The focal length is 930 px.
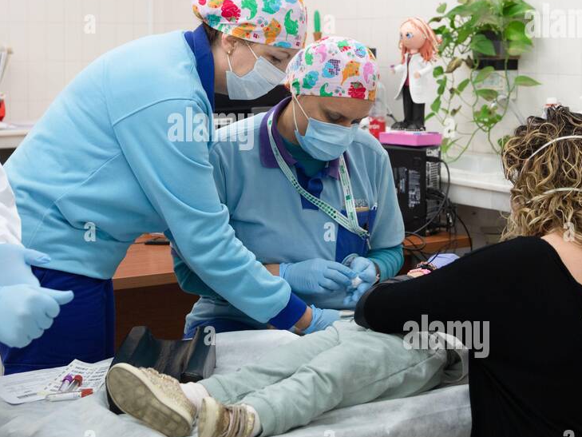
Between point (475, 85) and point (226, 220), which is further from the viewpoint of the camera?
point (475, 85)

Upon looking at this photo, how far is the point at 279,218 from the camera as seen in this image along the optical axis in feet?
8.26

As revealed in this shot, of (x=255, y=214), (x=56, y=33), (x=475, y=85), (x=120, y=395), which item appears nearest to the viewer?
(x=120, y=395)

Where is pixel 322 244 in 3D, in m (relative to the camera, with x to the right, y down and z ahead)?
(0.09, 0.07, 2.55)

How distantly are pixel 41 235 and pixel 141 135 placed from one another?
1.27 ft

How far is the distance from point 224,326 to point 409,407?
2.18 feet

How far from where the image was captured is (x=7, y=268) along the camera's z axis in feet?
5.29

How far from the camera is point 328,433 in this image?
1.81 m

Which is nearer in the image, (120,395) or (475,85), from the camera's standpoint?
(120,395)

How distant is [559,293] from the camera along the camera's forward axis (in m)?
1.76

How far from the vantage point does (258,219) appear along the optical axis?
2.50 m

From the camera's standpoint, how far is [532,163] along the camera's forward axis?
75.3 inches

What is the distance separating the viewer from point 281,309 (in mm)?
2185

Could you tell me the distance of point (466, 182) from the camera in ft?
12.4

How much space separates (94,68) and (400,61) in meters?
2.52

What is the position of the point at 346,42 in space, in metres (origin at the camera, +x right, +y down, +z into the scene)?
(0.14, -0.46, 2.43)

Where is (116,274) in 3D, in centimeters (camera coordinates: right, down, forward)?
(-61, 19, 322)

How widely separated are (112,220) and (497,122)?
7.84 ft

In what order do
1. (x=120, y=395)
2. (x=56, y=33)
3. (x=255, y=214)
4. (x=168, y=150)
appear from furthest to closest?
1. (x=56, y=33)
2. (x=255, y=214)
3. (x=168, y=150)
4. (x=120, y=395)

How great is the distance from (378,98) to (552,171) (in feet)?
8.78

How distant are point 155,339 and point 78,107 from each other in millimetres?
589

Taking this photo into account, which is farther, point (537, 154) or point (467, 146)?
point (467, 146)

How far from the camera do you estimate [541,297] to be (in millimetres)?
1760
